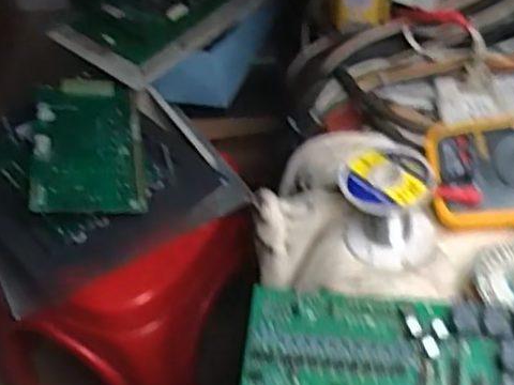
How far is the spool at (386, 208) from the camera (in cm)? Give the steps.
Edges: (386, 146), (386, 270)
Actual size ~ 9.2 cm
Size in pixels = 270 - 146 = 124 px
Focal length ~ 700 px
Distance = focal length * actual size / size in pixels = 700 * 9.2 / 124 = 51.9 cm
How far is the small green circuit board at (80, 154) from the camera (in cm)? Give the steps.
Edges: (88, 78), (88, 213)
Actual size ~ 15.3 cm
Size in pixels = 213 - 78 = 135 px
Distance = focal length * actual size / size in pixels = 700 * 15.3 / 135 = 79.3 cm
